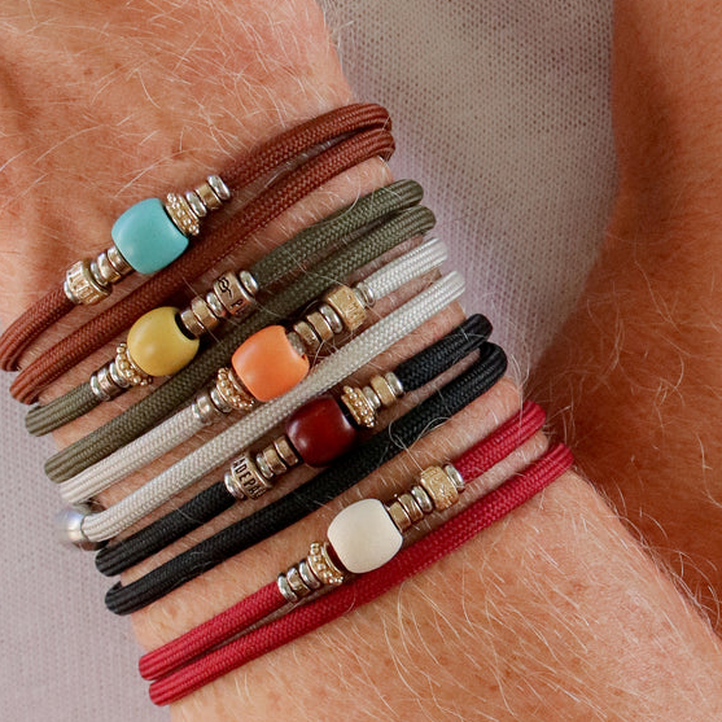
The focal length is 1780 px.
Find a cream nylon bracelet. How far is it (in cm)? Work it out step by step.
Location: (274, 410)
Endpoints: (87, 539), (462, 281)
Size in pixels = √((462 − 87)² + (539 − 281)²) = 455 px
Physical size ≈ 6.8 cm
Depth = focal length × physical size / size in pixels = 1780 × 6.8 / 455 = 26.6 cm
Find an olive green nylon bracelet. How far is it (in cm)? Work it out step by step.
Location: (265, 278)
Endpoints: (26, 428), (419, 182)
Size in pixels = √((419 − 26)² + (428 − 182)²) = 464 px
Physical size ≈ 6.9 cm
Depth = focal length × physical size / size in pixels = 1780 × 6.9 / 464 = 26.5 cm
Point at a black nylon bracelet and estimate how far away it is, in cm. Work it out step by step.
Location: (218, 489)
Endpoints: (97, 569), (490, 323)
Size in pixels = √((490 − 97)² + (569 − 323)²) = 464 px
Physical size ≈ 7.0 cm
Depth = focal length × physical size / size in pixels = 1780 × 7.0 / 464 = 26.9 cm
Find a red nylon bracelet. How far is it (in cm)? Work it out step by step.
Location: (367, 582)
Endpoints: (157, 704), (568, 464)
Size in pixels = √((568 − 157)² + (704 − 464)²) = 476 px
Physical size ≈ 7.1 cm
Depth = focal length × physical size / size in pixels = 1780 × 7.1 / 476 = 26.6 cm
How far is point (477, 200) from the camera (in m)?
0.340
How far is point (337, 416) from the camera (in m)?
0.258
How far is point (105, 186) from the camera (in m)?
0.275
